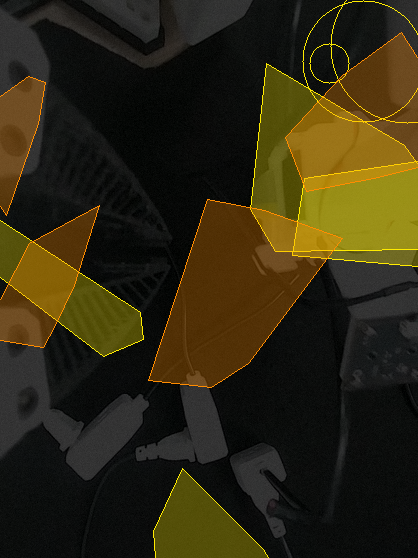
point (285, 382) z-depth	29.4 cm
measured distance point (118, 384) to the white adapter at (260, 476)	11.6 cm
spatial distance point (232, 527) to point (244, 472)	6.0 cm
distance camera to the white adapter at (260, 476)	27.3 cm
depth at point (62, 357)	8.7 cm
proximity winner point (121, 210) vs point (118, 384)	point (121, 210)
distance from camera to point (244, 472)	27.2 cm
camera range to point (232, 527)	29.8 cm
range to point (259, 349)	28.7 cm
